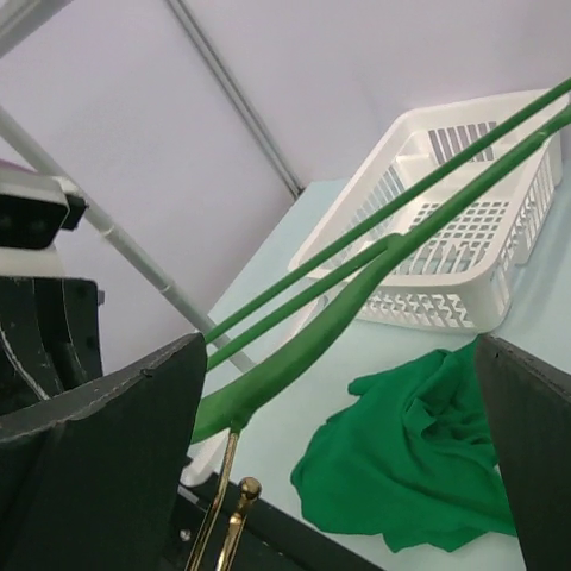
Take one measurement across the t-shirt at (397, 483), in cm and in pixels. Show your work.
Physical size ≈ 20.1 cm
Opposite edges: (374, 374), (411, 546)
Size in the image = √((411 − 374)² + (546 − 374)²) = 176 px
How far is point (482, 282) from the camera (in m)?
0.529
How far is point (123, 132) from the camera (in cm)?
89.4
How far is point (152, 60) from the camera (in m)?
0.932
